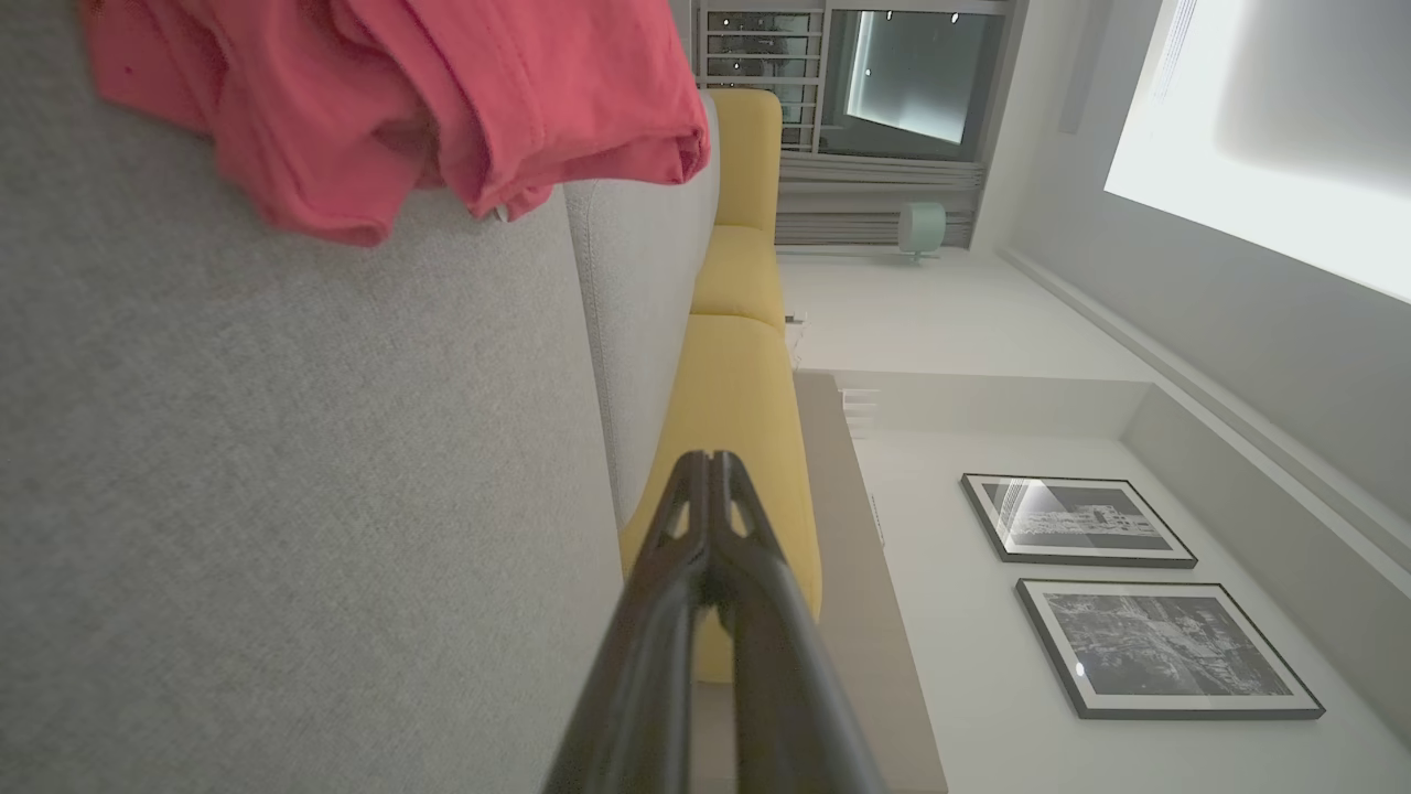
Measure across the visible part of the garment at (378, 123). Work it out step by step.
True size ≈ 14.5 cm
Edges: (170, 123), (707, 123)
Apparent size = 707 - 170 = 537 px
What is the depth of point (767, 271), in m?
2.249
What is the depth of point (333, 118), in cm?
10.6
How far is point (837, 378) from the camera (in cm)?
219.4
